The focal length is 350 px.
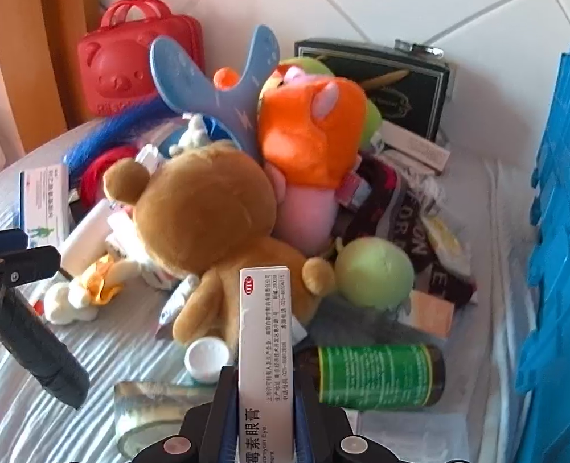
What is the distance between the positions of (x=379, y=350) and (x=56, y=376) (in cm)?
22.6

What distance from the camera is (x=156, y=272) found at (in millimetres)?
314

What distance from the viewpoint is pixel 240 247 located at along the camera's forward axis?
0.254m

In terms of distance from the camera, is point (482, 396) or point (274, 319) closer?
point (274, 319)

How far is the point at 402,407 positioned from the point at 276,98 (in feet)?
0.844

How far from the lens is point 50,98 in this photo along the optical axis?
2.567ft

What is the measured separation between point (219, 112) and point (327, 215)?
12.7 centimetres

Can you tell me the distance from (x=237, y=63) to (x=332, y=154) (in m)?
0.587

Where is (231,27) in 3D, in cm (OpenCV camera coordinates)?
(-11.2, -47.3, 70.0)

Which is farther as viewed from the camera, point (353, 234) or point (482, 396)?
point (353, 234)

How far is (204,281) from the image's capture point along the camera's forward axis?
0.807ft

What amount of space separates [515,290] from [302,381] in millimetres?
347

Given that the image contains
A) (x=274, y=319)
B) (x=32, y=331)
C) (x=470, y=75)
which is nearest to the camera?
(x=274, y=319)

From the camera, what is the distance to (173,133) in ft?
1.503

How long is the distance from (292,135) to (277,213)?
70 mm

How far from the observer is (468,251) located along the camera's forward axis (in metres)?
0.383

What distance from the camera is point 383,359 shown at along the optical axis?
23.0 cm

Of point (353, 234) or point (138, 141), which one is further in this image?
point (138, 141)

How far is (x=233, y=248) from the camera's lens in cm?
25.0

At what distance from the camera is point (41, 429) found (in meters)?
0.205

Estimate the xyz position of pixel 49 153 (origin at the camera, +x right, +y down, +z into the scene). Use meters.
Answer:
(-0.503, -0.190, 0.631)

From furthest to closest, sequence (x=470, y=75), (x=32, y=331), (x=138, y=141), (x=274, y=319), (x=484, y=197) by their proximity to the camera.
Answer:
(x=470, y=75), (x=484, y=197), (x=138, y=141), (x=32, y=331), (x=274, y=319)

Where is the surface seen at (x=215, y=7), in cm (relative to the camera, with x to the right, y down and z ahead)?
(-14.7, -52.4, 67.9)
